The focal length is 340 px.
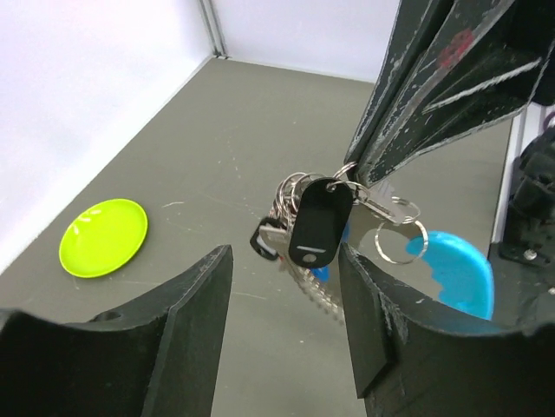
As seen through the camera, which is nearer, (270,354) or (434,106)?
(434,106)

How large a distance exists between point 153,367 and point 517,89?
161 millimetres

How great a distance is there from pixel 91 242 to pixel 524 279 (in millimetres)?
661

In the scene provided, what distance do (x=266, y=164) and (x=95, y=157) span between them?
0.364 m

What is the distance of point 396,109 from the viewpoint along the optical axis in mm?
124

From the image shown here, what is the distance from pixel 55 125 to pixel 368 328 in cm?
70.4

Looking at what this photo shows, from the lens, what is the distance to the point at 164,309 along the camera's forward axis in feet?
0.254

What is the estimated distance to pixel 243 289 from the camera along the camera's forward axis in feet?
1.630

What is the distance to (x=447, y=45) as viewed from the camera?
10.9 centimetres

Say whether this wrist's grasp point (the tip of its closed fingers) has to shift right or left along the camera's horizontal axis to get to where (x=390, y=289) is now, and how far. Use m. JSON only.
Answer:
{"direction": "right", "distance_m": 0.029}

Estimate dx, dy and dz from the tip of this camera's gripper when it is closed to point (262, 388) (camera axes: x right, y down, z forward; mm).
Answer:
(-25, 203, 268)

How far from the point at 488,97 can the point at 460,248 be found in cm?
6.6

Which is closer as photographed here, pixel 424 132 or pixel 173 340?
pixel 173 340

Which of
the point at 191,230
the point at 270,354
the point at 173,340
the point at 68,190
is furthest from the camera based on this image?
the point at 68,190

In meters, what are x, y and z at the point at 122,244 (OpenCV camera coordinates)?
(-0.266, 0.059, 0.564)

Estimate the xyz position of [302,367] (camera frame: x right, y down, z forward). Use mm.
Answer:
(26, 200, 425)

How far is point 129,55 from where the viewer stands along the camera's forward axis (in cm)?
70.4

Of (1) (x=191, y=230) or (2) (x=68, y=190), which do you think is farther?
(2) (x=68, y=190)

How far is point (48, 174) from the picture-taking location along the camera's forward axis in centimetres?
62.5

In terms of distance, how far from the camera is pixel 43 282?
1.806 feet

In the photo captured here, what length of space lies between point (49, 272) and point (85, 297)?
3.76 inches

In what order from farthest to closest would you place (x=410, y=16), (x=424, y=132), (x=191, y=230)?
(x=191, y=230), (x=424, y=132), (x=410, y=16)

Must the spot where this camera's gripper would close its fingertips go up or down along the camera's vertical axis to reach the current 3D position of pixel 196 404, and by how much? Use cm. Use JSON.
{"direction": "down", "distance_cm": 3.4}

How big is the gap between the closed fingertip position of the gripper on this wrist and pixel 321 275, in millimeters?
35

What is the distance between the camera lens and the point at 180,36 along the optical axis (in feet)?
2.659

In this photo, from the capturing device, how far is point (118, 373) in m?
0.055

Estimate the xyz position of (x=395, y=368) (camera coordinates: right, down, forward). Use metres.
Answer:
(0.024, 0.034, 0.071)
